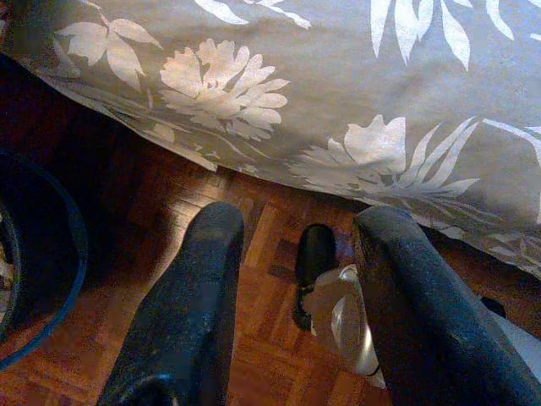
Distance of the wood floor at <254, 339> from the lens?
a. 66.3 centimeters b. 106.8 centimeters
a. 66.3 centimeters
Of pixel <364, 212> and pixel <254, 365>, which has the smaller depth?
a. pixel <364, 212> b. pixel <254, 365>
a. pixel <364, 212>
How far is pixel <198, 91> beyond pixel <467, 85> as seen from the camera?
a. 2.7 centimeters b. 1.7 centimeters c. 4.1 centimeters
c. 4.1 centimeters
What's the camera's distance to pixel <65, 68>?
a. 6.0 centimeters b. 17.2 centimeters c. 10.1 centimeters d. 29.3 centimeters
d. 29.3 centimeters
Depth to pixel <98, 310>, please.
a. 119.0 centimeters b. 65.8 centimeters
b. 65.8 centimeters
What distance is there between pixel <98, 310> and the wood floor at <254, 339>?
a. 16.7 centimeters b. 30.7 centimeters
b. 30.7 centimeters
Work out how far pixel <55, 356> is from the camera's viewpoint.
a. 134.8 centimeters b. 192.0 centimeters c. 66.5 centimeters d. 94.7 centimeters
c. 66.5 centimeters
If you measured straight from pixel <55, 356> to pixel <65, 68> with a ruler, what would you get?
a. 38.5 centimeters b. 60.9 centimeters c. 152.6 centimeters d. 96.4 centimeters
b. 60.9 centimeters
